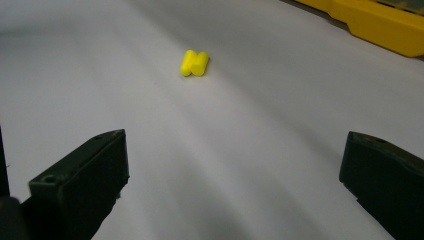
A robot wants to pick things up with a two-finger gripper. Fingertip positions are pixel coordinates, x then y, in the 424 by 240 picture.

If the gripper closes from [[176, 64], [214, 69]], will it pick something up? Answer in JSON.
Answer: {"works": true}

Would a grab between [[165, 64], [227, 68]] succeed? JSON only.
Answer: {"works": true}

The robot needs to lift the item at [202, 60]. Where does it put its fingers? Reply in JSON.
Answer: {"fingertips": [[172, 67], [219, 67]]}

